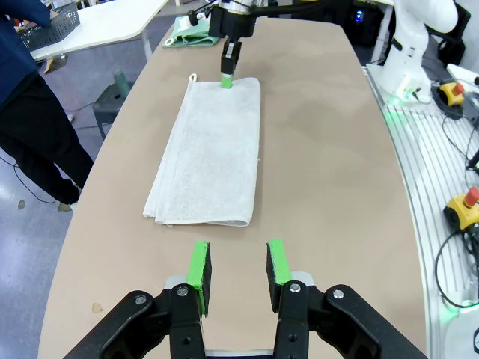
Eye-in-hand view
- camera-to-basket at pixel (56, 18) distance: 34.9 inches
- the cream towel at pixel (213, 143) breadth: 6.9 inches
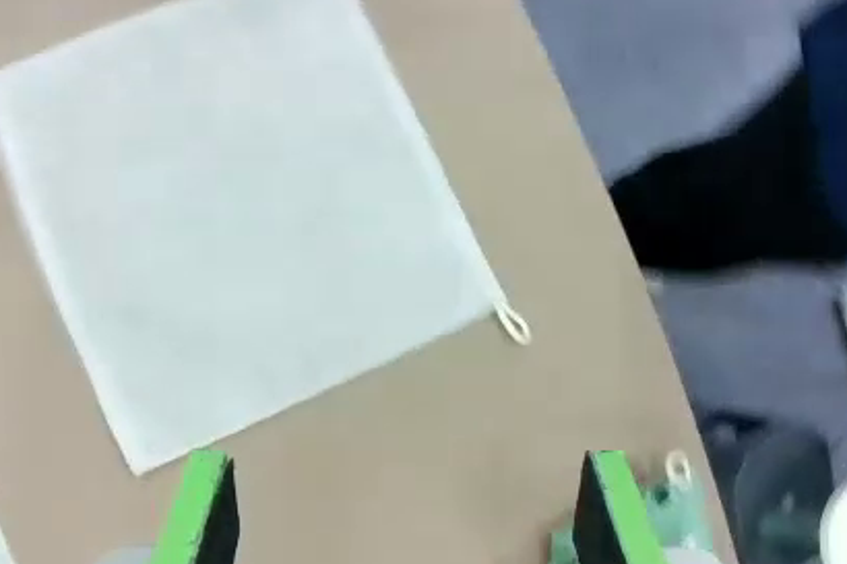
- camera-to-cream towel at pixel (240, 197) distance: 23.5 inches
